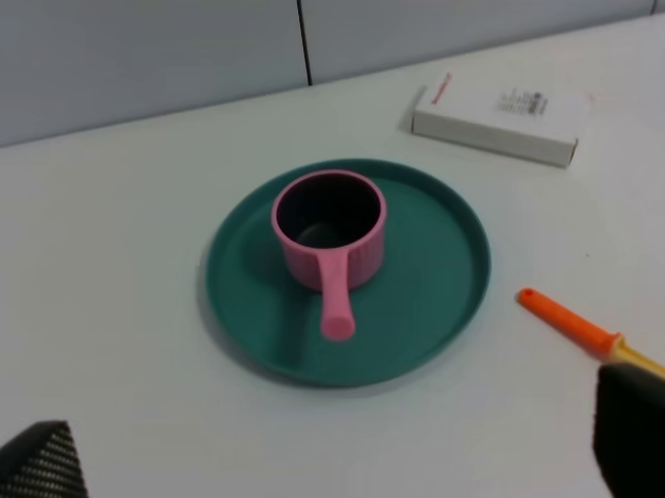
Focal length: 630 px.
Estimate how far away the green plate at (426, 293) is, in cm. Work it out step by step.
True span ≈ 22.5 cm
Opposite edges: (207, 272), (489, 272)
Span in the image = 489 − 207 = 282 px
Depth = focal length × true span / span in the image = 630 × 22.5 / 282 = 50.3 cm
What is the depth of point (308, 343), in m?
0.473
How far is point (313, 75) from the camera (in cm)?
68.4
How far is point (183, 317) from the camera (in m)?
0.502
